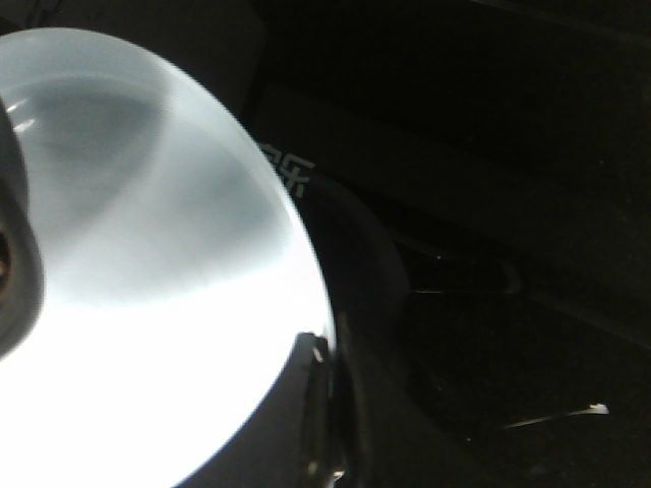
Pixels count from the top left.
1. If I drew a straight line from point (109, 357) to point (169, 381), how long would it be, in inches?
That's roughly 0.7 in.
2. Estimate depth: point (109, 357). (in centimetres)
Approximately 13.5 cm.
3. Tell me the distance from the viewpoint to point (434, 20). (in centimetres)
19.3 cm, roughly.
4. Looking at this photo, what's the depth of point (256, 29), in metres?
The camera is 0.216 m from point (256, 29).
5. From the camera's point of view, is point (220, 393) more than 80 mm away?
Yes
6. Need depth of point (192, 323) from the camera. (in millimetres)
133 mm or so.
